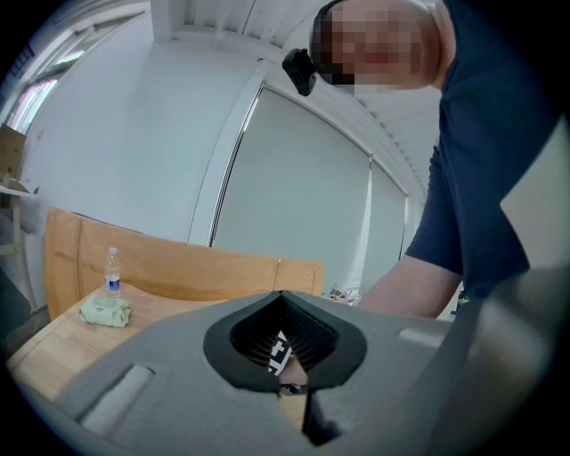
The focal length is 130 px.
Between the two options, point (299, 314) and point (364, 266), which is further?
point (364, 266)

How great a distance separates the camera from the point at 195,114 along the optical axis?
0.61 m

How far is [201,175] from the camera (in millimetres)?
654

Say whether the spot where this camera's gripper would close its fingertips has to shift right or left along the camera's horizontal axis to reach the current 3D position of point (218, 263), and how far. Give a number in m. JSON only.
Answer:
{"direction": "left", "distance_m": 0.363}

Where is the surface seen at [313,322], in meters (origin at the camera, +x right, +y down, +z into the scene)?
(0.017, 0.057, 0.070)

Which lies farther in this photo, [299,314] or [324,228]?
[324,228]

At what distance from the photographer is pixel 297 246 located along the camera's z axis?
1.17 m

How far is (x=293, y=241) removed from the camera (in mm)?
1152

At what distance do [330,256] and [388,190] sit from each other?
1879mm

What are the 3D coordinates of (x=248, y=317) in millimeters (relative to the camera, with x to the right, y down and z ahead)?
(-21, 52, 68)

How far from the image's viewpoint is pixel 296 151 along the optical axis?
1155 mm

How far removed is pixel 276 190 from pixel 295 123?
0.77 meters

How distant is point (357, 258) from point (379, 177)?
1.45m

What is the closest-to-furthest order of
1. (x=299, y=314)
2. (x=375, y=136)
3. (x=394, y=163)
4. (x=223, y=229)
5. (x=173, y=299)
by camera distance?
(x=299, y=314) → (x=173, y=299) → (x=223, y=229) → (x=375, y=136) → (x=394, y=163)

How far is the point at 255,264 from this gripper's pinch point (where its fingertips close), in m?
0.70

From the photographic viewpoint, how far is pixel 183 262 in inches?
22.99

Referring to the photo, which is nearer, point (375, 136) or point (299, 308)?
point (299, 308)

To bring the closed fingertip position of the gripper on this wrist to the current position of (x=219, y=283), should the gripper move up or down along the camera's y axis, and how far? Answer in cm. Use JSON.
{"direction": "down", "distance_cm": 25.6}

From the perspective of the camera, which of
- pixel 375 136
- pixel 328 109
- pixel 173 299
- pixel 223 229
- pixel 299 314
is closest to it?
pixel 299 314

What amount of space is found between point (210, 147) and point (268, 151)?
497mm

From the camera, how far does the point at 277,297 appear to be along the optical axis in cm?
9.7

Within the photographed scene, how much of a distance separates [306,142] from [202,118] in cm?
95.9

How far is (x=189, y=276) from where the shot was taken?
594 millimetres

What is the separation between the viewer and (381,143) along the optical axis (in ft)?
5.46

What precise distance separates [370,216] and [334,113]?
147.3 centimetres

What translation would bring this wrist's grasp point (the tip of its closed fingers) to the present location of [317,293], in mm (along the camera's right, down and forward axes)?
(253, 472, 878)

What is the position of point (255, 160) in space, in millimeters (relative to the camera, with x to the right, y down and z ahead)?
(-230, -525, 978)
